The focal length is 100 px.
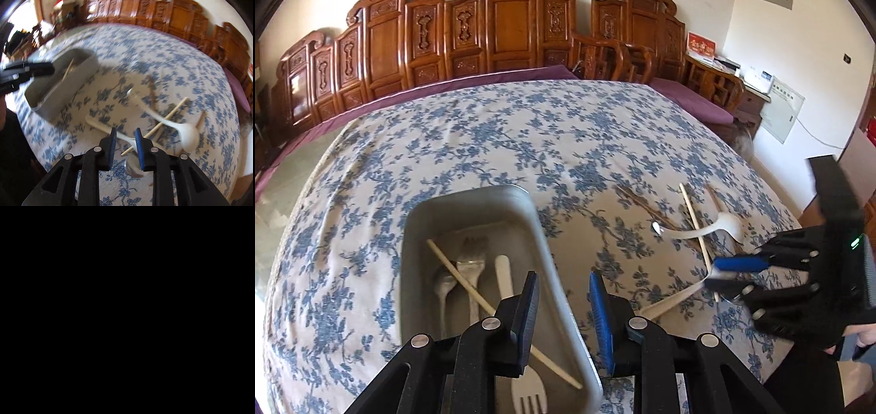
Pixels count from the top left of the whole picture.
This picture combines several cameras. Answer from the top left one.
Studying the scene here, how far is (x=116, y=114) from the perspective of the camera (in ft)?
0.590

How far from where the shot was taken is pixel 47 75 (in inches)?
4.29

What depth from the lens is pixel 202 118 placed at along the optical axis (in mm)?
177

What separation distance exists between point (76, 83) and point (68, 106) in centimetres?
5.4

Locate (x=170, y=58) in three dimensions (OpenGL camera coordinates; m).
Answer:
(0.160, 0.177, -0.297)

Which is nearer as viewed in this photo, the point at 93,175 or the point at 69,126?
the point at 93,175

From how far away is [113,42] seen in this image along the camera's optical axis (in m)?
0.351

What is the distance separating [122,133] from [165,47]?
0.407 m

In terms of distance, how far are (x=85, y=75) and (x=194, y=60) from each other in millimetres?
444

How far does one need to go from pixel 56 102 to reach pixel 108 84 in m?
0.123

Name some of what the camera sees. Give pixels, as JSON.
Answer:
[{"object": "spoon", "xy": [109, 129]}]

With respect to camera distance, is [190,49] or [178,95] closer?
[178,95]

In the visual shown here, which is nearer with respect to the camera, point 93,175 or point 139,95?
point 93,175

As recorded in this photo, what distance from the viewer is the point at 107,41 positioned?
1.167ft

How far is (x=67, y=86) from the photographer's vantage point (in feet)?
0.562

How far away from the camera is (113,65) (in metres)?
0.258

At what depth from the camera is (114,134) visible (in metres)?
0.102

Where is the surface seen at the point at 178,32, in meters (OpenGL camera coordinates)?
(0.621, 0.881, -0.779)
